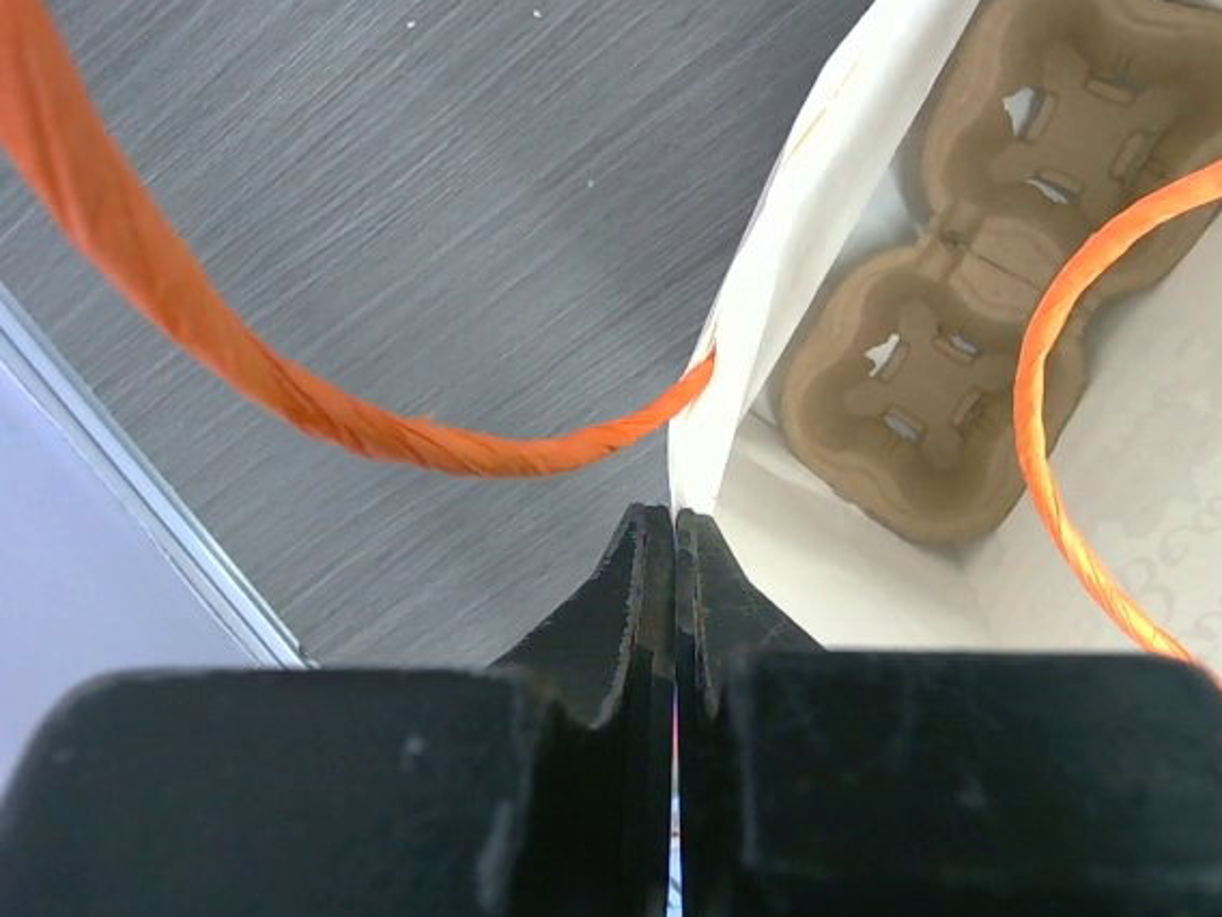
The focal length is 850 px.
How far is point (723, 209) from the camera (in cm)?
36.9
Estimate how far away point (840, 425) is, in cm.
27.1
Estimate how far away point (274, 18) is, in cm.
36.6
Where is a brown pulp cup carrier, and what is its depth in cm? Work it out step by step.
Pixel: (1141, 87)
Opposite edges: (839, 491), (1170, 3)
Size in pixels = √((1170 - 839)² + (491 - 3)²) = 590 px
True size ≈ 16.3 cm
Depth = focal length · true size / size in pixels = 850 · 16.3 / 590 = 23.5 cm
